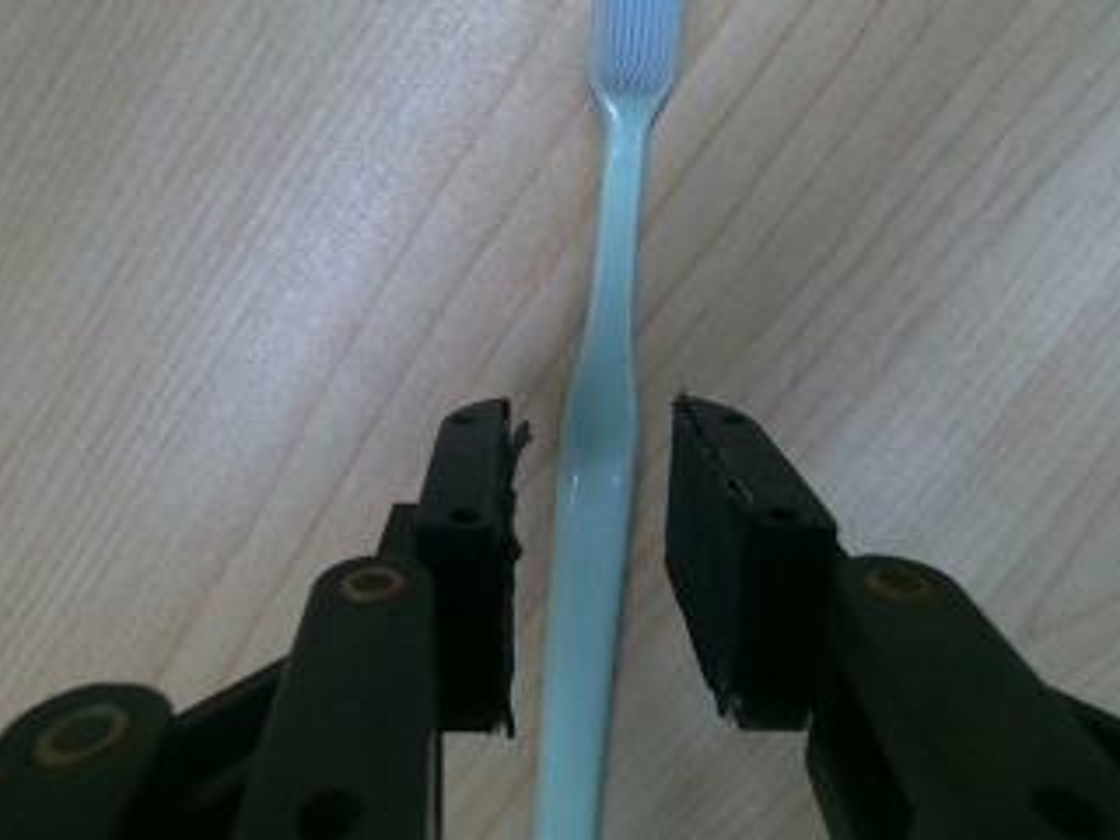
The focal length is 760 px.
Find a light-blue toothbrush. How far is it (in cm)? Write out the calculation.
Pixel: (607, 334)
Edges: (565, 416), (635, 421)
Span in pixels = sqrt((635 - 565)^2 + (421 - 416)^2) = 70 px
True span ≈ 1.2 cm
Distance from the camera = focal length * true span / span in pixels = 760 * 1.2 / 70 = 13.0 cm
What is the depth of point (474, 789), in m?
0.157
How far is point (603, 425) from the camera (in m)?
0.127
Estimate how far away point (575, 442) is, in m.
0.128
